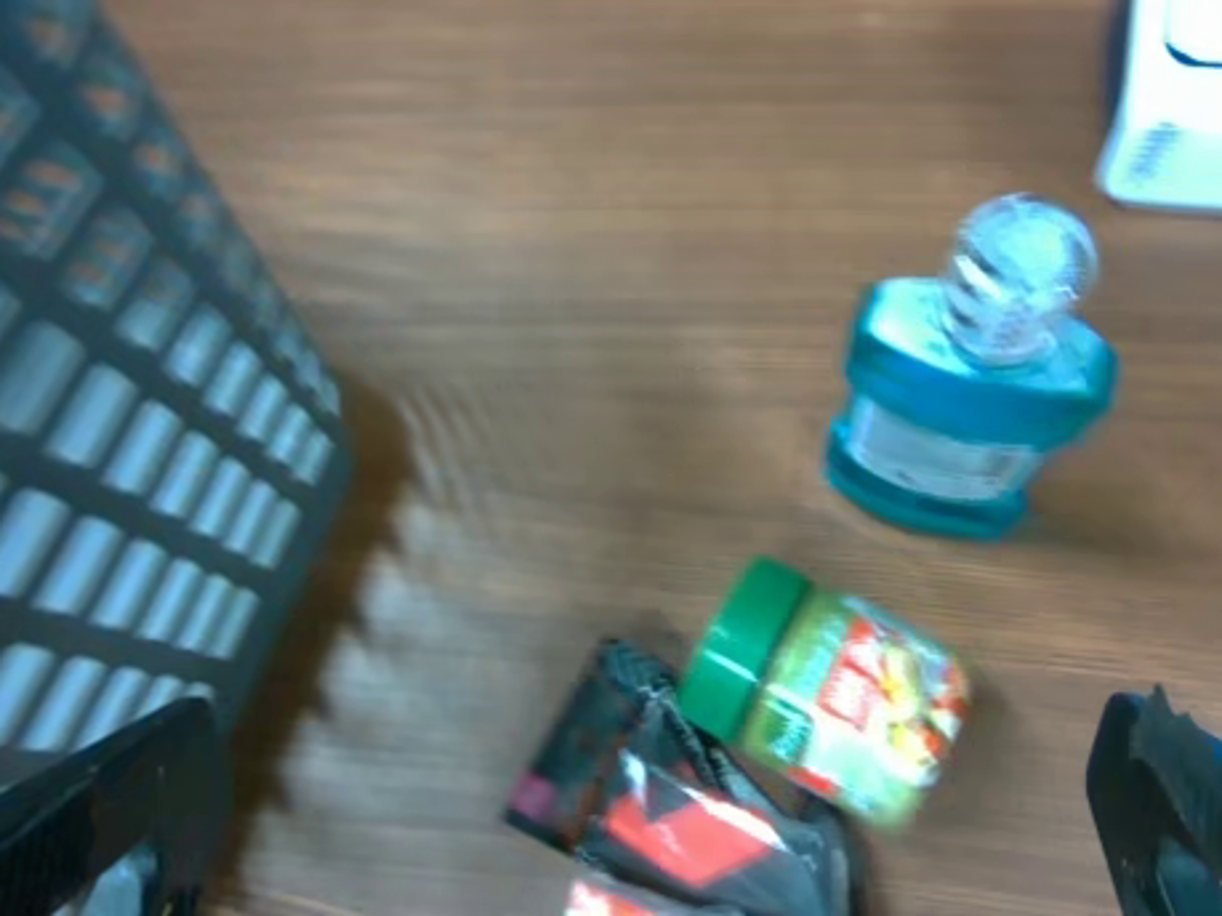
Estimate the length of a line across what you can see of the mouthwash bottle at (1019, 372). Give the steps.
Real size ≈ 7.3 cm
Edges: (852, 337), (1112, 392)
Apparent size = √((1112 − 852)² + (392 − 337)²) = 266 px
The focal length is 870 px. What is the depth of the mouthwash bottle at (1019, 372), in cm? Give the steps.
Depth = focal length × real size ÷ apparent size = 870 × 7.3 ÷ 266 = 23.9 cm
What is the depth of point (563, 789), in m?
0.320
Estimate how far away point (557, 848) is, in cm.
31.6
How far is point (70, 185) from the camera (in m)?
0.203
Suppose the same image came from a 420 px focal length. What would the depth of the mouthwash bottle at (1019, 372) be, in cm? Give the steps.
Depth = focal length × real size ÷ apparent size = 420 × 7.3 ÷ 266 = 11.5 cm
